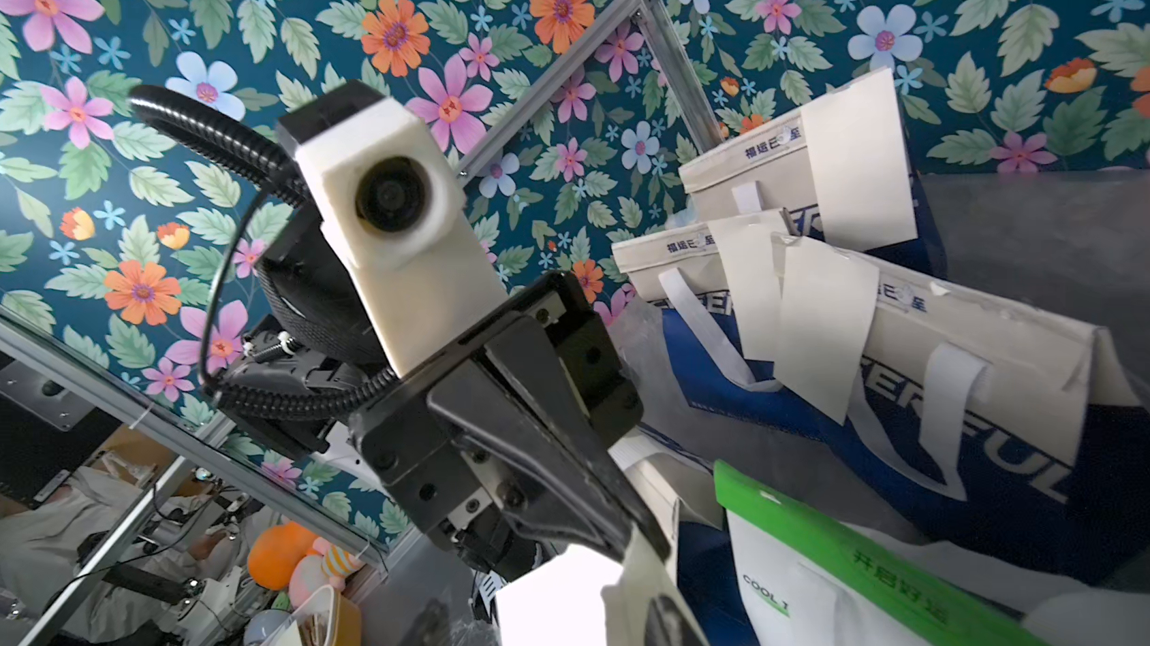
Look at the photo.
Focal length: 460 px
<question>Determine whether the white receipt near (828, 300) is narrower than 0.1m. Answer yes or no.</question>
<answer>Yes</answer>
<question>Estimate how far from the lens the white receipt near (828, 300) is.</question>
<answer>0.328m from the camera.</answer>
